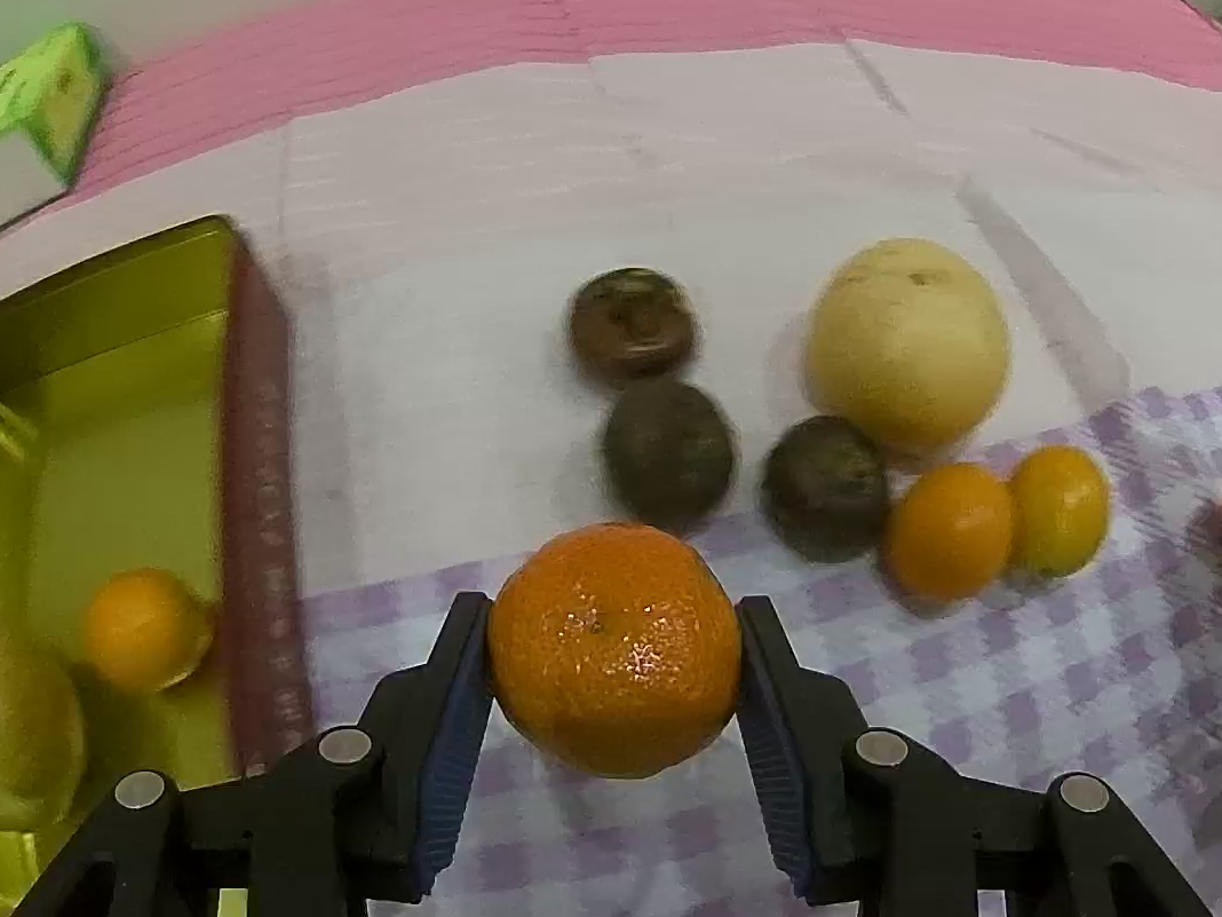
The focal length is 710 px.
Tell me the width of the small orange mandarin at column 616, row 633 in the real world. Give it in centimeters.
3.7 centimeters
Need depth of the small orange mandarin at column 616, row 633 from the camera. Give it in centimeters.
It's about 9.4 centimeters away.
